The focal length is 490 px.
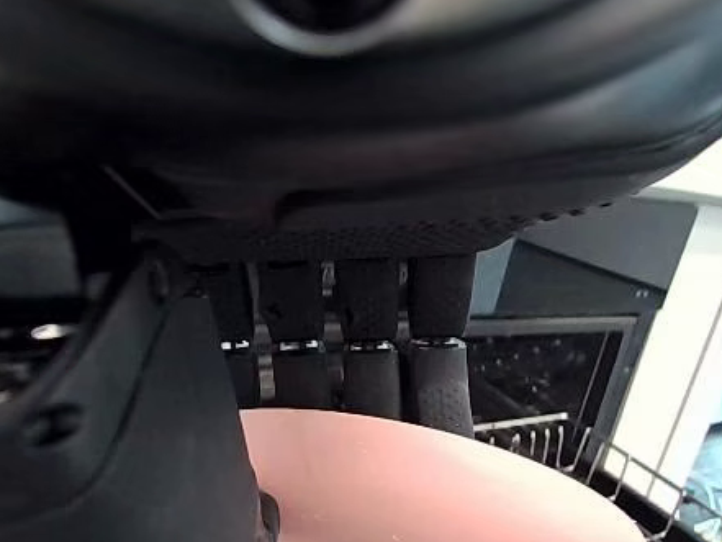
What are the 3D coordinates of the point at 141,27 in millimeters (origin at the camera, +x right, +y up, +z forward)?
(-20, 22, 45)

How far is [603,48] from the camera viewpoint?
4.7 cm

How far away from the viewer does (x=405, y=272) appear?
13.1cm

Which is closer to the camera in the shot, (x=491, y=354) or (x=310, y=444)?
(x=310, y=444)

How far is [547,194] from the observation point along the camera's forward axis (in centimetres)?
7.1

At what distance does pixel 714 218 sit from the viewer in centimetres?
50.5

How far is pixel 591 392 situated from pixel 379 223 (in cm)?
51.4

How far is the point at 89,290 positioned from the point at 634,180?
70mm

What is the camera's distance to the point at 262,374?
5.46 inches

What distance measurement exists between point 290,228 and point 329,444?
0.172ft

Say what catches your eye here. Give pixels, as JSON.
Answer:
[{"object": "pink plate", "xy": [436, 532]}]

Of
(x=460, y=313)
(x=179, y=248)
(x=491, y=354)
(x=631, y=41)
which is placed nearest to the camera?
(x=631, y=41)

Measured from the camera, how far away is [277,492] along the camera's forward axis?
10.7 centimetres

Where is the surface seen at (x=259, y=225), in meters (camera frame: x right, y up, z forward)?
(-0.015, 0.007, 0.073)

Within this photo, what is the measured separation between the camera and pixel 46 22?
0.04m

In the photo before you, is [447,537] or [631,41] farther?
[447,537]

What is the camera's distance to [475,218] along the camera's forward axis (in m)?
0.08

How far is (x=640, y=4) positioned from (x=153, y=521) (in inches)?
2.83
